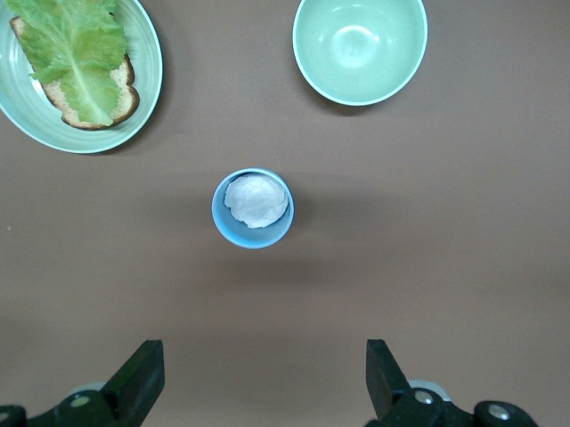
* **the light-blue cup @ column 248, row 237 distance along gripper axis:** 20.1cm
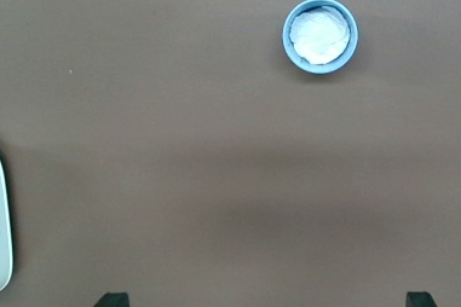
* **the light-blue cup @ column 315, row 3 distance along gripper axis:** 37.0cm
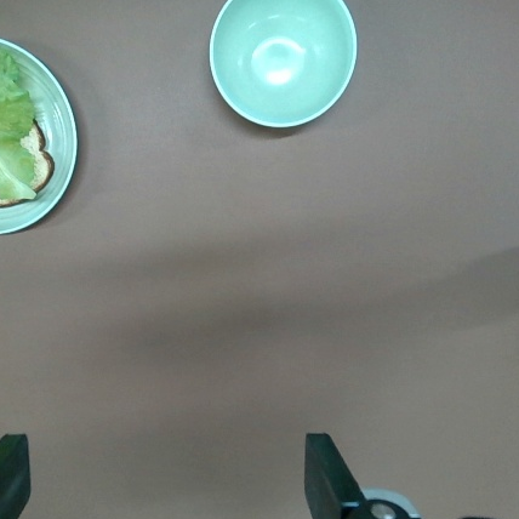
* **the light-blue cup @ column 284, row 32 distance along gripper axis:** 32.3cm
